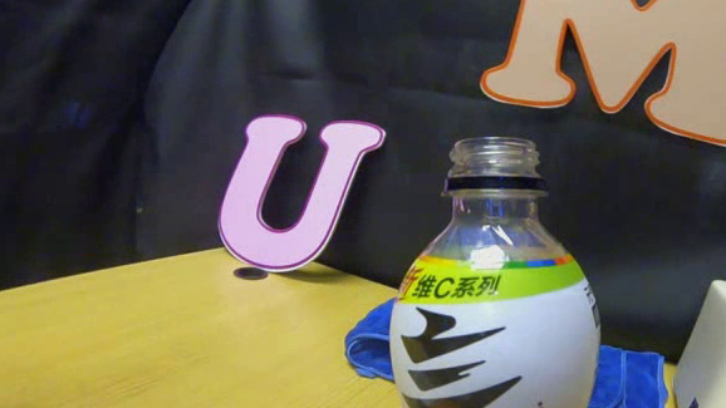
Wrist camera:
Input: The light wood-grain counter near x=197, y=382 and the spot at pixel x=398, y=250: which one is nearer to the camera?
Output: the light wood-grain counter near x=197, y=382
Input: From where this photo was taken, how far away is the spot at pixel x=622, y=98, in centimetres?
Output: 42.7 centimetres
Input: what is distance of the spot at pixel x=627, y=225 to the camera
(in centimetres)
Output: 44.3 centimetres
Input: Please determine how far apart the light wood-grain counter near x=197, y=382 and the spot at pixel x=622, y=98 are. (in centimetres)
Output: 61.4 centimetres
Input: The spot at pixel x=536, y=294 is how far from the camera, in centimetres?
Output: 8.6 centimetres
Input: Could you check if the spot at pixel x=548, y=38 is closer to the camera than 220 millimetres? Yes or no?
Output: no
